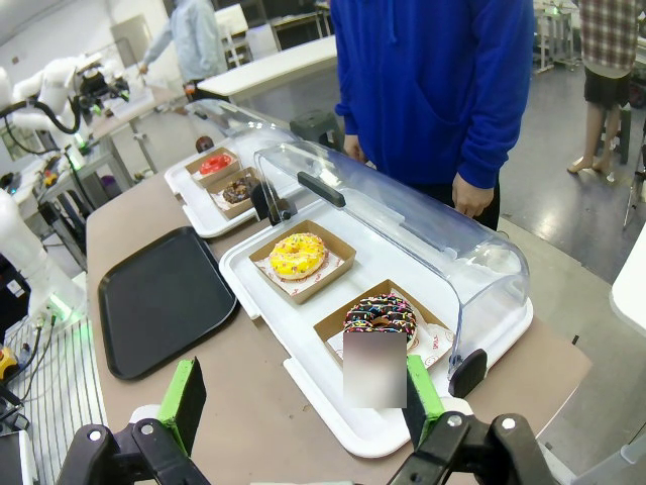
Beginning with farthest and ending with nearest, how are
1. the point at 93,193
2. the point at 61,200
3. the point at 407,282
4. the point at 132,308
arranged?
the point at 93,193 → the point at 61,200 → the point at 132,308 → the point at 407,282

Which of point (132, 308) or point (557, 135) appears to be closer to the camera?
point (132, 308)

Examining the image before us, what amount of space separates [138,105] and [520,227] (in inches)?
94.06

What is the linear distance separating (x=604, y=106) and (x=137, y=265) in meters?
2.255

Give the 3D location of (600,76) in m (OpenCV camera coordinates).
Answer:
(1.479, -0.927, 1.380)

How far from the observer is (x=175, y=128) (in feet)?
12.838

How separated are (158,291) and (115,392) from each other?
22.2 cm

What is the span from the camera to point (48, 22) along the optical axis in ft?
10.260

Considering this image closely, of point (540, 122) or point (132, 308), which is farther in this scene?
point (540, 122)

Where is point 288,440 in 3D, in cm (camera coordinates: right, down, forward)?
(-4.2, 22.9, 39.8)

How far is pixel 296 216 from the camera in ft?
2.278

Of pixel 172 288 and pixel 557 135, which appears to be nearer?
pixel 172 288

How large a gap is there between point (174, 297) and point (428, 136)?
57.5 cm

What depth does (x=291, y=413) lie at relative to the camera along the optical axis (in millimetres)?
424

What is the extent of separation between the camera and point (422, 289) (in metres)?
0.517

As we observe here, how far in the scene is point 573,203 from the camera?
172.5 cm

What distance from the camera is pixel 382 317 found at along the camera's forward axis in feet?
1.481

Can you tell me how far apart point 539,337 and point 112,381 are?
654mm

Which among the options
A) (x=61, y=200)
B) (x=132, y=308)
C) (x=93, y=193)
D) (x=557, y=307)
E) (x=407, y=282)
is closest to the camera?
(x=407, y=282)

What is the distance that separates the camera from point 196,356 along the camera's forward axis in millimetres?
522

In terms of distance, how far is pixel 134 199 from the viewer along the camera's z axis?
99.1 centimetres

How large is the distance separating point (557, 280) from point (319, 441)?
1450 mm

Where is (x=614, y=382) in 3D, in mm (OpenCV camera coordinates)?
(1075, 489, 973)
